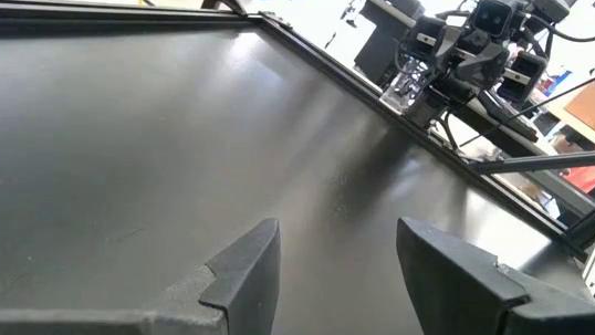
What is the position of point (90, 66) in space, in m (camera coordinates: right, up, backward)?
(-0.186, 0.090, -0.323)

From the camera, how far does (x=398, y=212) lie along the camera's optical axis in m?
0.425

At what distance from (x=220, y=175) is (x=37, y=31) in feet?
0.688

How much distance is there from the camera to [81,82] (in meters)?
0.301

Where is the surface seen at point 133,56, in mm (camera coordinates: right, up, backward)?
(-170, 114, -374)

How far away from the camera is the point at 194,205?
0.867ft

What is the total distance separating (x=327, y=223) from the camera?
33.3 cm

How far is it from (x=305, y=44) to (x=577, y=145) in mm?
1560

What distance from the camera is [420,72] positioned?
0.637 metres

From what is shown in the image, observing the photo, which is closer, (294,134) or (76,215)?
(76,215)

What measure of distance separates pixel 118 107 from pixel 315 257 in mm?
206

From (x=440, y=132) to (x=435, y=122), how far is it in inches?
1.16

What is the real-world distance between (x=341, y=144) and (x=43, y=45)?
1.098ft

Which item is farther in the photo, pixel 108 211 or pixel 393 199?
pixel 393 199

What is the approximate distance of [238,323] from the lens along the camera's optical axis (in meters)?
0.064

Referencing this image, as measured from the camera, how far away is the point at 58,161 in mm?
230

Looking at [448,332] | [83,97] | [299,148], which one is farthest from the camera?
[299,148]

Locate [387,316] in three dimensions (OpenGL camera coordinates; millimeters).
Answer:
(72, -119, -281)

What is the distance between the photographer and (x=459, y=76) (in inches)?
18.94

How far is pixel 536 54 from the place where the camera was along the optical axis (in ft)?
1.670

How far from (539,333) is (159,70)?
15.68 inches

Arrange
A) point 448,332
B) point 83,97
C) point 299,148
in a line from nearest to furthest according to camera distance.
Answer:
point 448,332 < point 83,97 < point 299,148
